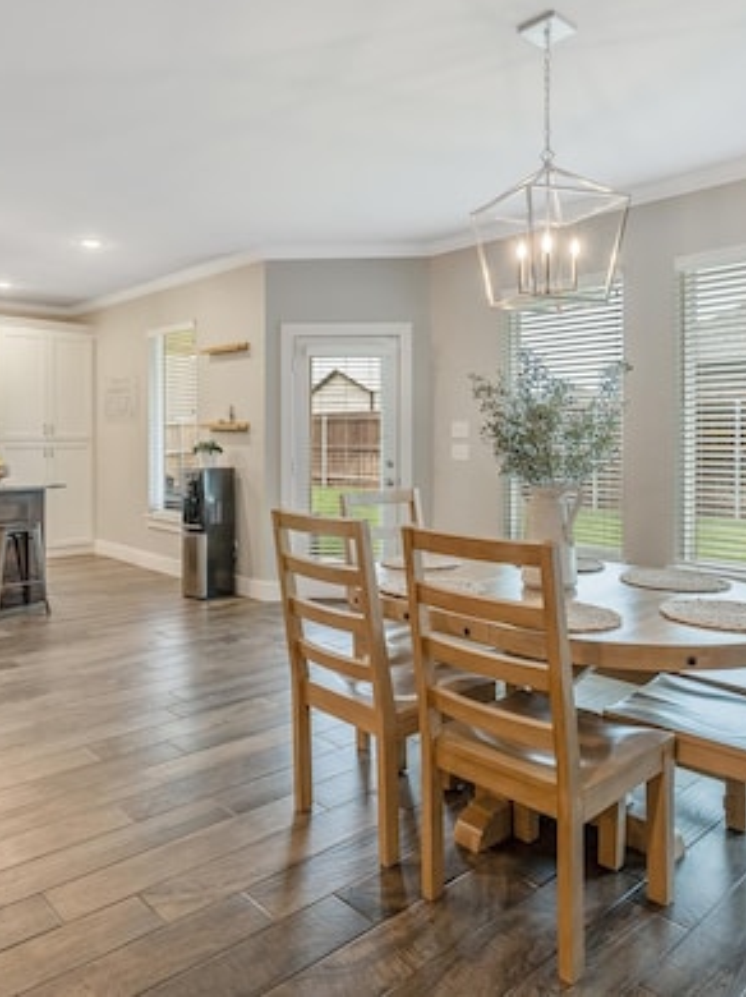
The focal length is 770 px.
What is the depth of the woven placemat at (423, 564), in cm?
300.9
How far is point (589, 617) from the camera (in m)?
2.12
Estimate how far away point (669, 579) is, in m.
2.73
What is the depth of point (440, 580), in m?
2.55
